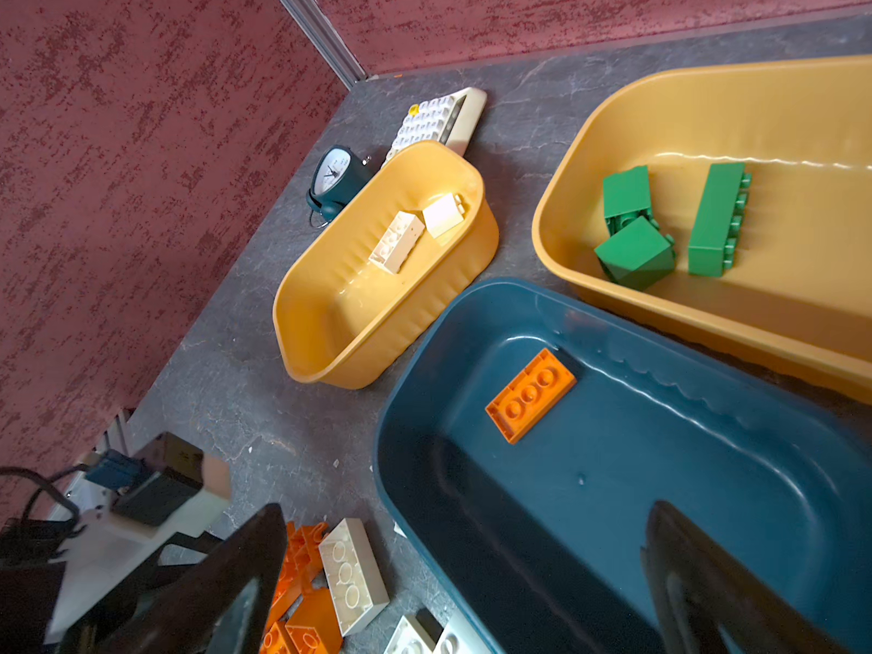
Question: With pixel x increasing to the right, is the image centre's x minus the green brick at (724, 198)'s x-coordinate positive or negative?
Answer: negative

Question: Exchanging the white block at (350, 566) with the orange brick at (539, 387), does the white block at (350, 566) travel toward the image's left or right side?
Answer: right

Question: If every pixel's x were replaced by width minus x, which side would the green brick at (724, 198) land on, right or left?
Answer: left

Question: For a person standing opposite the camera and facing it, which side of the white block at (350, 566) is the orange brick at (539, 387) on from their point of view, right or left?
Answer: left

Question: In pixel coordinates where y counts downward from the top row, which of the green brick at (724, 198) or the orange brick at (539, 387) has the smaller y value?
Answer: the green brick

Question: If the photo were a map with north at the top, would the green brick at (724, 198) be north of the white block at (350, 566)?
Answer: yes

